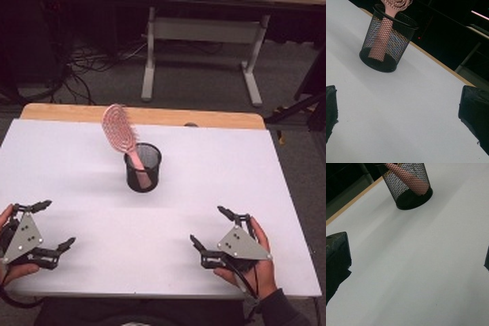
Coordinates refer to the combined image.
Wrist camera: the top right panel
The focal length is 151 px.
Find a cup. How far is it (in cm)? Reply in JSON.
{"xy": [388, 41], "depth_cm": 25.9}
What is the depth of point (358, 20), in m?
0.48
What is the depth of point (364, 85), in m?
0.24
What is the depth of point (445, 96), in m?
0.31
